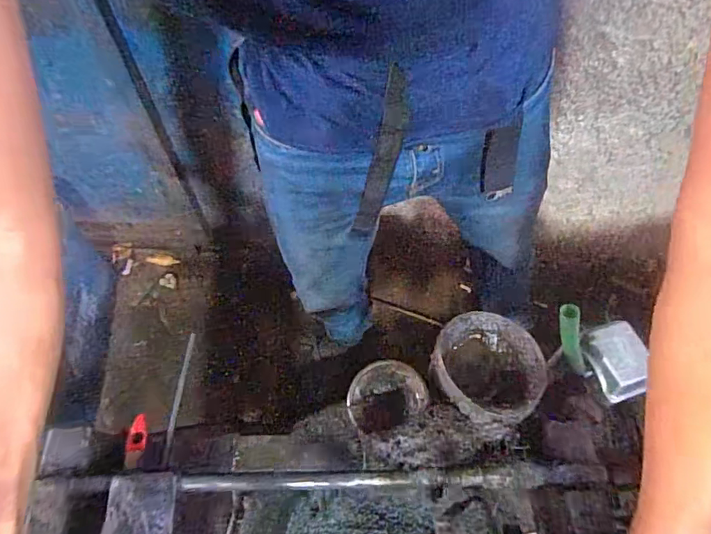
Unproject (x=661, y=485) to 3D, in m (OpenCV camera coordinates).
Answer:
(0.189, 0.135, 0.301)

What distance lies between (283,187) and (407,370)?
26.9 centimetres

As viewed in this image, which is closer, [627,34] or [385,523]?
[627,34]

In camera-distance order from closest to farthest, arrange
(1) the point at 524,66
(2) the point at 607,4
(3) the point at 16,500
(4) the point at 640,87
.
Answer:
(3) the point at 16,500, (1) the point at 524,66, (2) the point at 607,4, (4) the point at 640,87

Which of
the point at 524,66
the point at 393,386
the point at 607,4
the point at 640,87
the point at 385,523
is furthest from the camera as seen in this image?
the point at 385,523

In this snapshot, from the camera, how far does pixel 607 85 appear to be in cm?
86.1

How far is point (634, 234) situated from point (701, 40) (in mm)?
569

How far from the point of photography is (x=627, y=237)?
49.27 inches

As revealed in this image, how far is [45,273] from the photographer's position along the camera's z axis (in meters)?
0.311

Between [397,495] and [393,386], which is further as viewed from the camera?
[397,495]

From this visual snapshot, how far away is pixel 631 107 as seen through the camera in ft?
2.953

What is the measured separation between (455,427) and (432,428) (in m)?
0.023

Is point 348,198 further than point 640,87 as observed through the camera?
No

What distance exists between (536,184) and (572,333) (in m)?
0.237

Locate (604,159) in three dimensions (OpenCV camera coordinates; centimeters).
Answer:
(52.2, -22.5, 102.0)

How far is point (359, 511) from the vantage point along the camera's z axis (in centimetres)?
96.8

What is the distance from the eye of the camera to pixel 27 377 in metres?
0.303

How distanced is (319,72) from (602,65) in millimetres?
608

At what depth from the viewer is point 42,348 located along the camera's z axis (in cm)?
31.2

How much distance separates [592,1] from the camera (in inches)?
28.98

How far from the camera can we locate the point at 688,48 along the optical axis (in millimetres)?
785

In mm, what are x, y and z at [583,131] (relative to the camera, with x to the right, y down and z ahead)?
(448, -265, 955)

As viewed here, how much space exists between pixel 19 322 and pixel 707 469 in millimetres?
418
